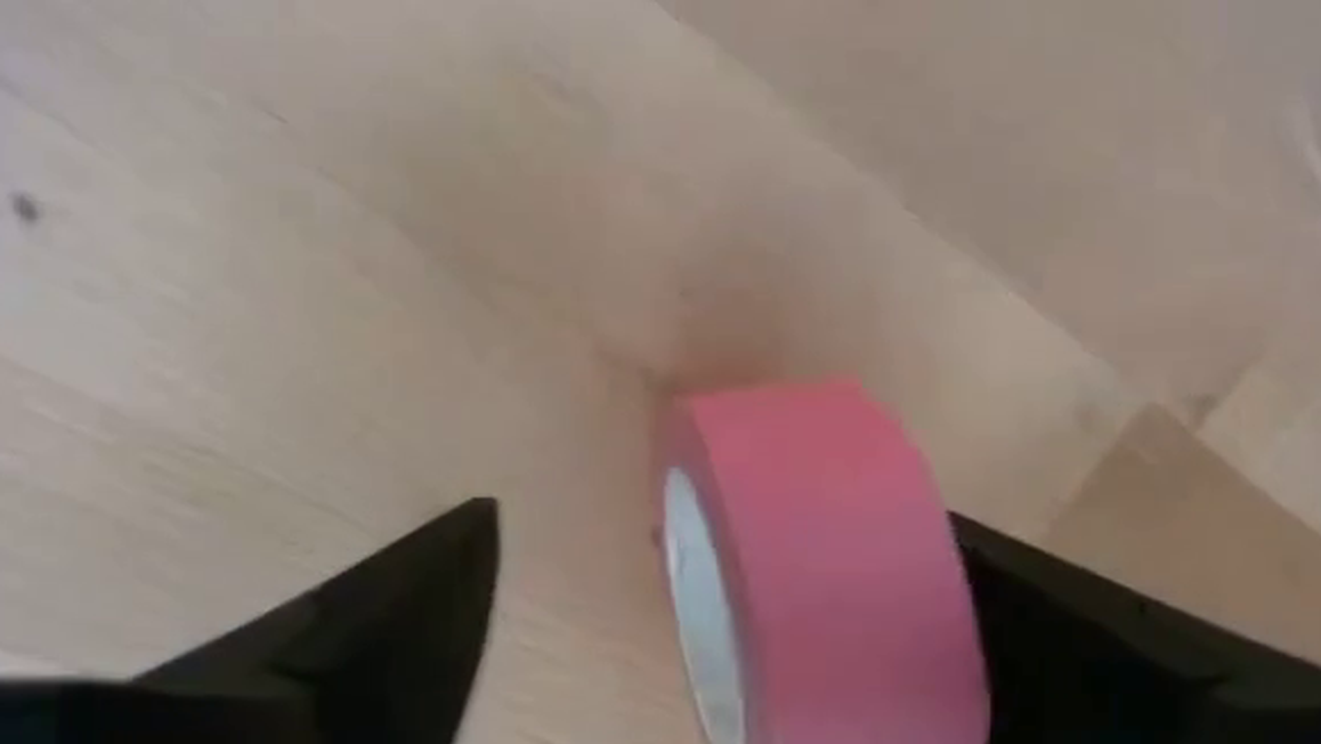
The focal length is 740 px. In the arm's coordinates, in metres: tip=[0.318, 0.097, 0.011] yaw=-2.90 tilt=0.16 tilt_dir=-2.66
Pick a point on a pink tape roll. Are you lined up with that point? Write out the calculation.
Pink tape roll: at (829, 596)
Spot straight below the gripper: (711, 536)
Gap right in the picture ≈ 0.003 m
Gap up in the picture ≈ 0.012 m (measured in the arm's xy plane; from this camera angle, the point appears below the landing spot)
Picture right, in the arm's axes = (cos(yaw), sin(yaw)) = (cos(-2.90), sin(-2.90)) = (-0.971, -0.239)
Picture up, in the arm's axes = (-sin(yaw), cos(yaw)) = (0.239, -0.971)
Move = gap right · picture right + gap up · picture up = 0.003 · (-0.971, -0.239) + 0.012 · (0.239, -0.971) = (0.000, -0.012) m
New position = tip + move = (0.318, 0.097) + (0.000, -0.012) = (0.318, 0.085) m
Distance to move = √(0.000² + (-0.012)²) = 0.012 m
Lined up (within 0.02 m)? 0.012 < 0.02, so yes
